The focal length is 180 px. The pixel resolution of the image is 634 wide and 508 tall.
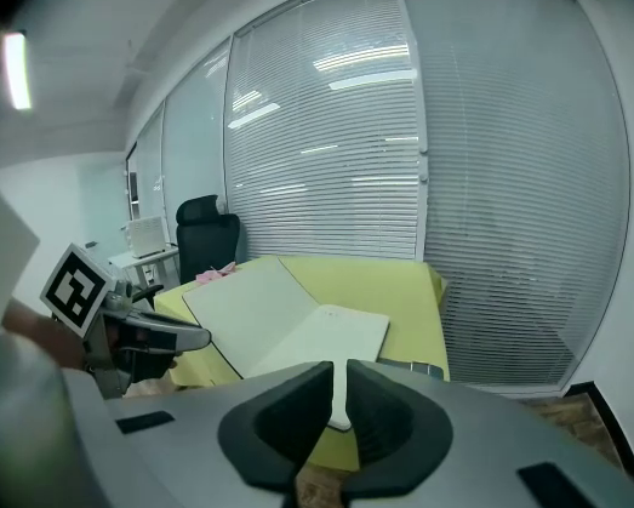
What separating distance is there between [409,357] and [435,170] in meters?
0.644

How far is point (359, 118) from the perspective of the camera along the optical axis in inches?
24.89

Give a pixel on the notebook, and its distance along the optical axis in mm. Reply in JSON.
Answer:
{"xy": [285, 320], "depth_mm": 289}

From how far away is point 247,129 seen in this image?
896 millimetres

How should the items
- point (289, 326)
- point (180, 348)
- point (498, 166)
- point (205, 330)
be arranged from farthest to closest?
1. point (498, 166)
2. point (289, 326)
3. point (205, 330)
4. point (180, 348)

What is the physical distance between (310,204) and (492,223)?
73.9 centimetres

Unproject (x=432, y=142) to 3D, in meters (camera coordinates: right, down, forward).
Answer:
(0.402, -0.419, 0.537)

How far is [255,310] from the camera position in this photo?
27.1 centimetres

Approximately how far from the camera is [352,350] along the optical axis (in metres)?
0.223

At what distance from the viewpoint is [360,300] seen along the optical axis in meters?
0.386

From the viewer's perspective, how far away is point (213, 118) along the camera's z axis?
39.60 inches

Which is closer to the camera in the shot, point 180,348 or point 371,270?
point 180,348

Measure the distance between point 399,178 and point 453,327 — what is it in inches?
26.36

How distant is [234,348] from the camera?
0.705 ft

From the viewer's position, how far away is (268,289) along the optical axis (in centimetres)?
31.3

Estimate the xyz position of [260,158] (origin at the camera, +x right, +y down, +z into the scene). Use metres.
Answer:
(-0.299, -0.491, 0.893)

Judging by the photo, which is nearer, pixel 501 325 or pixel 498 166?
pixel 498 166

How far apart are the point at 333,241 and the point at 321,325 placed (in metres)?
0.539
